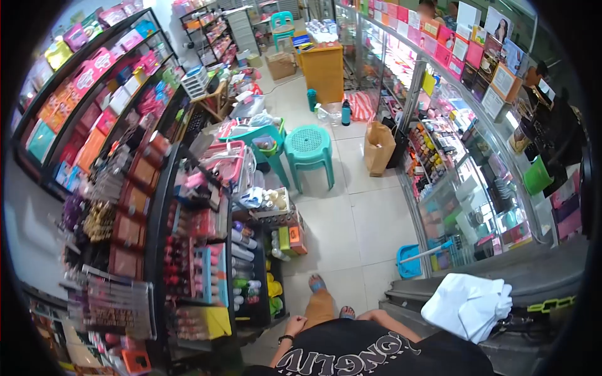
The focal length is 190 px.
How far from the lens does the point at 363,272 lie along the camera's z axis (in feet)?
4.338

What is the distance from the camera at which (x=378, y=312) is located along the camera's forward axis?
518 millimetres

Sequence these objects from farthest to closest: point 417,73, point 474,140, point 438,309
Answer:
point 417,73 > point 474,140 > point 438,309

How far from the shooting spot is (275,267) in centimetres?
129.2

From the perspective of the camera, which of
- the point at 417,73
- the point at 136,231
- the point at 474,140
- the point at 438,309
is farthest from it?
the point at 417,73

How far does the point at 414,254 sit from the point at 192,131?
2475mm

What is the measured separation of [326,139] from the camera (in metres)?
1.251

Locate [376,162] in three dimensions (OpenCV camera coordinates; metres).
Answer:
(0.603, -0.228, 1.435)

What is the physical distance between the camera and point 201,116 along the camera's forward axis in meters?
1.882

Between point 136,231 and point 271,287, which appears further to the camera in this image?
point 271,287

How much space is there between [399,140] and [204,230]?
1415mm

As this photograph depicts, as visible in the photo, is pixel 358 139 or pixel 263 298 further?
pixel 358 139

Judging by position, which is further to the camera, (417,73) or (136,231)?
(417,73)

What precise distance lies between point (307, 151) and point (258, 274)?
0.804 meters

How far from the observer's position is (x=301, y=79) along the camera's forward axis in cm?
235.0

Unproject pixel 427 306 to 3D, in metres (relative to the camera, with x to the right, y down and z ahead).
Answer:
(0.361, 0.328, 0.384)

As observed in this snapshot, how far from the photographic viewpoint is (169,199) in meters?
0.390

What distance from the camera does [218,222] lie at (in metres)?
0.639

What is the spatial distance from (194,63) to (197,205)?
91.91 inches

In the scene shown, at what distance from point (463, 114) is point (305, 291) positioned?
1.567 m

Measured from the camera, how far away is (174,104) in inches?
58.71

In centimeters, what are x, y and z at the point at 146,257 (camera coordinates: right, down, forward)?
(-34.4, 14.8, 30.6)

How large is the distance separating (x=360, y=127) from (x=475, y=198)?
1.344 meters
